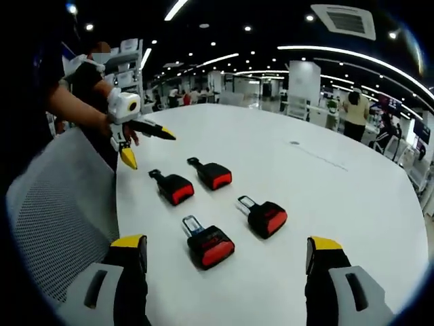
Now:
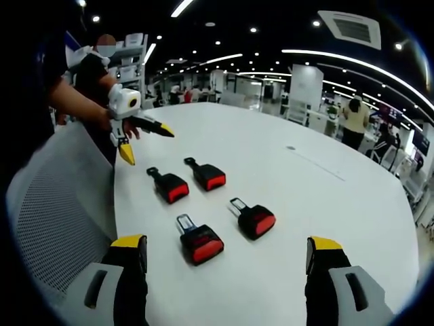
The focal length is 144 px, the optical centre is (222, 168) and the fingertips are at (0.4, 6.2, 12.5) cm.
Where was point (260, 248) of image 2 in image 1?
[272, 247]
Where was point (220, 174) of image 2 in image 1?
[226, 172]
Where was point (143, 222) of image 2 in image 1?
[148, 226]
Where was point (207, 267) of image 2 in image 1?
[217, 271]
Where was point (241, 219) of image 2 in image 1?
[250, 218]
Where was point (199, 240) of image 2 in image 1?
[207, 242]
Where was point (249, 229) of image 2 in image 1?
[260, 227]
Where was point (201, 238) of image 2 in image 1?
[210, 239]
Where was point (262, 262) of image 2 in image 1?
[276, 261]
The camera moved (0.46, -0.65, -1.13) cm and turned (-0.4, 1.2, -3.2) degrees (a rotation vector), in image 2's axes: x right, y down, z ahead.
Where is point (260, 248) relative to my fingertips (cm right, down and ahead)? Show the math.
Same point in image 1: (272, 247)
Lens distortion: too large to triangulate
Estimated depth ≈ 19.6 cm
Right of the camera ≈ 5.9 cm
Down from the camera ≈ 12.6 cm
Offset = (right, down, depth) - fingertips = (5.9, 12.6, 19.6) - (0.4, 6.2, 12.5) = (5.5, 6.4, 7.1) cm
If I closed now, would that point be between the fingertips? no
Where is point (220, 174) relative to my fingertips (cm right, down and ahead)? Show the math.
Same point in image 1: (226, 172)
Lens distortion: small
Without the rotation = (226, 172) rotated by (0.4, -1.2, 3.2) degrees = (223, 171)
Shift in x = 223 - 220 = 3 px, too small to triangulate
Estimated depth ≈ 30.6 cm
Right of the camera = (x - centre x) × depth / focal length = (220 - 222) × 30.6 / 144 = -0.4 cm
Down from the camera = (y - centre y) × depth / focal length = (174 - 168) × 30.6 / 144 = 1.3 cm
Offset = (right, down, depth) - fingertips = (-0.4, 1.3, 30.6) - (0.4, 6.2, 12.5) = (-0.8, -4.9, 18.1) cm
If I closed now, would that point be between the fingertips? no
